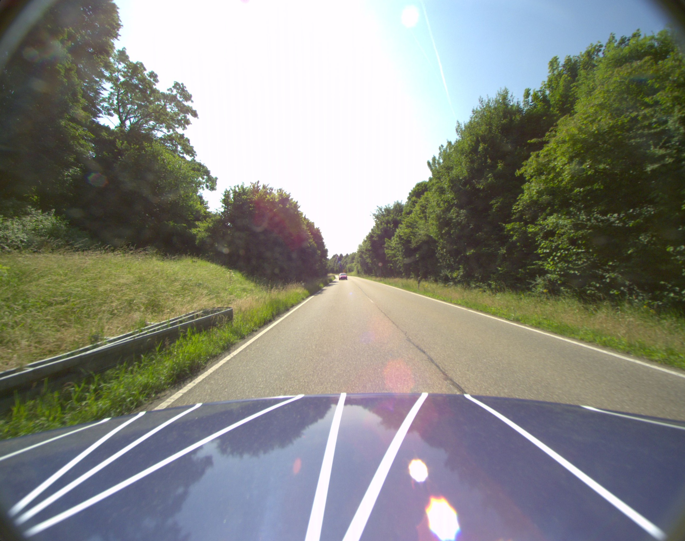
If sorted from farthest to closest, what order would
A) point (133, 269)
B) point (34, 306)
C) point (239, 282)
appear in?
point (239, 282) > point (133, 269) > point (34, 306)

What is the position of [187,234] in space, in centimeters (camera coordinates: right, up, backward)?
(-1641, 403, -2526)

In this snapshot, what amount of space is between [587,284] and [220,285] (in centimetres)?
1468

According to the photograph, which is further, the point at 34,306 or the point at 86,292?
the point at 86,292

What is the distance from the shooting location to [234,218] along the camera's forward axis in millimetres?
24115

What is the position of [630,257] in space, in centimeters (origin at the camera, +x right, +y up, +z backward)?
(698, 37, -586)

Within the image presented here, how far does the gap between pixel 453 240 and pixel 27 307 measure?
18.2 meters

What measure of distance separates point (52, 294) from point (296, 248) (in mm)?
22610

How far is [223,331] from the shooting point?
577 cm

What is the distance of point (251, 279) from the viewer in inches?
707

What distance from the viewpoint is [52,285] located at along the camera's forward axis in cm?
623

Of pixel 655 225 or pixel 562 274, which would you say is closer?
pixel 655 225

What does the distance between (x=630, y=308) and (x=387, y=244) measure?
27.4 m

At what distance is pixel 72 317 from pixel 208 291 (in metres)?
5.29

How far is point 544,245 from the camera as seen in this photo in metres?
8.21

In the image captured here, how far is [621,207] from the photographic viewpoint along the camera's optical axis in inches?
284

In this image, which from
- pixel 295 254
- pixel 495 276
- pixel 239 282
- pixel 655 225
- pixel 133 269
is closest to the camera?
pixel 655 225

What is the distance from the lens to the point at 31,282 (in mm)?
5309

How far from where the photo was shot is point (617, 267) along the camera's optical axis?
644 centimetres

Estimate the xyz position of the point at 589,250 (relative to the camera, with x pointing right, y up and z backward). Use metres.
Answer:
(6.95, 0.65, -6.81)

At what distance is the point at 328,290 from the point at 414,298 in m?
9.68

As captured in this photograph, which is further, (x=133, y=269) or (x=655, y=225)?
(x=133, y=269)

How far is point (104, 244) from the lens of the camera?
18117mm
